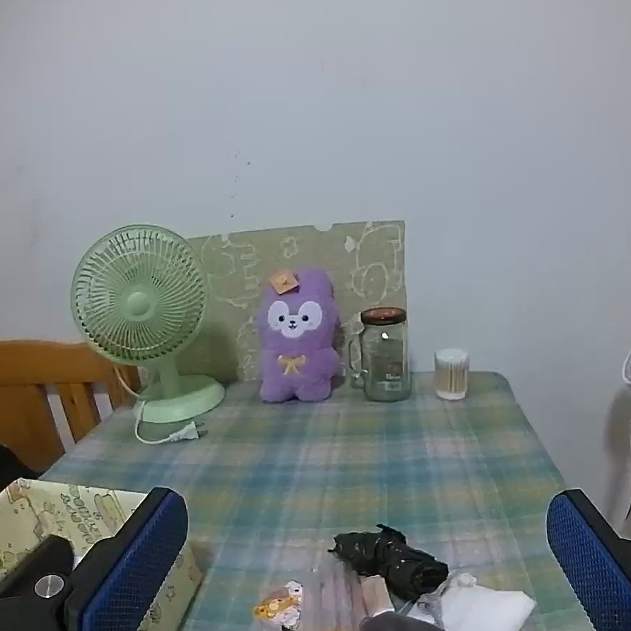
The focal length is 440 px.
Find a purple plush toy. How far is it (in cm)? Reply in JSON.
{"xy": [300, 362], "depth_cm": 68.7}
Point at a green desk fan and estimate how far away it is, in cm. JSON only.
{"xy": [139, 288], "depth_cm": 55.2}
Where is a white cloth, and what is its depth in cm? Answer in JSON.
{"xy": [481, 617], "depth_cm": 25.4}
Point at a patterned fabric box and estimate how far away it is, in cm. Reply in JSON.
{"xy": [25, 512], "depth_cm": 31.7}
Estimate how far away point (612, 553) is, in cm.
7.4
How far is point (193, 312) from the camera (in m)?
0.614
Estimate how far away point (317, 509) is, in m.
0.447
